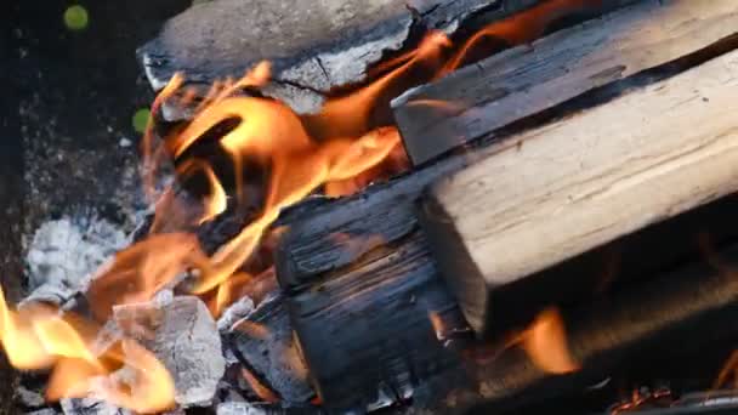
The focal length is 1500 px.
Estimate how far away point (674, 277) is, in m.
0.731
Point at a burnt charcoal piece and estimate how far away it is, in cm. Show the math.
Position in the image: (271, 351)
Edges: (250, 313), (301, 403)
Size in pixels = √((301 - 250)² + (403 - 313)²) = 103 px
True size ≈ 5.3 cm
Distance = focal length · true size / size in pixels = 1500 · 5.3 / 103 = 77.2 cm
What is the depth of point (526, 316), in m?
0.704
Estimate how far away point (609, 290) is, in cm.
72.6
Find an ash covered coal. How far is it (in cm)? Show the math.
Position in the image: (71, 251)
Edges: (28, 276), (118, 226)
Size in pixels = √((118 - 28)² + (276 - 226)²) = 103 px
True size ≈ 6.5 cm
Distance = focal length · true size / size in pixels = 1500 · 6.5 / 103 = 94.7 cm
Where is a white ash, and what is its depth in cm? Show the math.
Position in the image: (179, 344)
Edges: (143, 303), (216, 388)
Size in pixels = √((216 - 143)² + (388 - 303)²) = 112 px
True size ≈ 6.1 cm
Distance = focal length · true size / size in pixels = 1500 · 6.1 / 112 = 81.7 cm
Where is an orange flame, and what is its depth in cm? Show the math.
Position in the image: (549, 344)
Edges: (539, 314), (560, 373)
Size in pixels = √((560 - 539)² + (373 - 314)²) = 63 px
True size ≈ 3.0 cm
Distance = focal length · true size / size in pixels = 1500 · 3.0 / 63 = 71.4 cm
